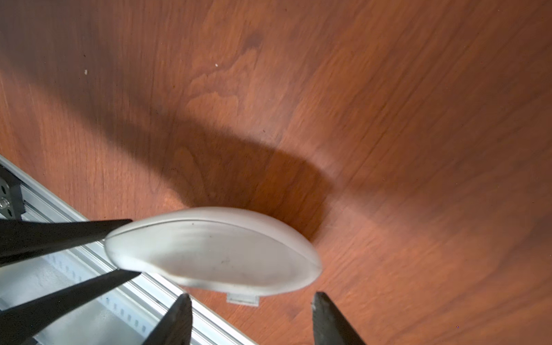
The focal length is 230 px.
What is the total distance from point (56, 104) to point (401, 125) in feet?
0.760

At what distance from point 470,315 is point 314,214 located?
97 mm

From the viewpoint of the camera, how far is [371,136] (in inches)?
4.39

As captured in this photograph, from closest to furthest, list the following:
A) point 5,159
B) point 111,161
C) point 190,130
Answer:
point 190,130 → point 111,161 → point 5,159

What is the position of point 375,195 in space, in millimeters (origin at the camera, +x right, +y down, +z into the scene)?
(50, 11, 122)

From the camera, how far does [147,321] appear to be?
256mm

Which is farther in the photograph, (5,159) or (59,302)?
(5,159)

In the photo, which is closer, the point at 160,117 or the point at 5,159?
the point at 160,117

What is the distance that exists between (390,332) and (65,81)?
27.2cm

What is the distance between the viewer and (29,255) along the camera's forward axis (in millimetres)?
95

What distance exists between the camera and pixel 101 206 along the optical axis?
0.649 ft

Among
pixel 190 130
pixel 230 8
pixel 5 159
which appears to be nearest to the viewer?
pixel 230 8

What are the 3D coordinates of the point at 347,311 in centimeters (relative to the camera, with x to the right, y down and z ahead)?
(4.7, 8.7, 15.9)

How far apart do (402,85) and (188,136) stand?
0.114 metres

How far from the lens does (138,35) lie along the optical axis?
0.124m

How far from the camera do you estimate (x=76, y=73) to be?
14.7 cm

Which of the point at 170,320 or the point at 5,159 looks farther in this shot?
the point at 5,159

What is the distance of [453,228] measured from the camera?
0.118 m

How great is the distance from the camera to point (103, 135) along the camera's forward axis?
6.37 inches

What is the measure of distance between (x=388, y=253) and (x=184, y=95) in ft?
0.464

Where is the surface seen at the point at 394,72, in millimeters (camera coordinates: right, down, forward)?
(48, -38, 100)

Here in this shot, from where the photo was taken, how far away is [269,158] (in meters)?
0.130

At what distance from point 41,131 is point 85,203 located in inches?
2.65
